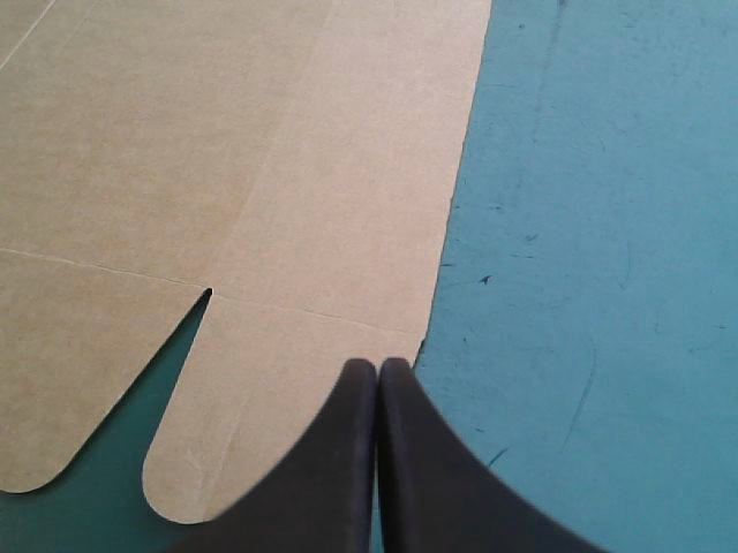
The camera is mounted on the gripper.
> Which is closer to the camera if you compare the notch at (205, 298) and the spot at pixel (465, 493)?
the spot at pixel (465, 493)
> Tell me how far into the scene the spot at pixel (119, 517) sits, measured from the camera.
21.7 cm
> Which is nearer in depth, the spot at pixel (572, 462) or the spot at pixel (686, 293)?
the spot at pixel (572, 462)
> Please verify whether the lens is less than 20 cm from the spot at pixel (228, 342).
no
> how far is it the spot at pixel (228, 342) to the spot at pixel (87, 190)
11.7 cm
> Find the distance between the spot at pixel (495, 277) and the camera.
26.6 cm
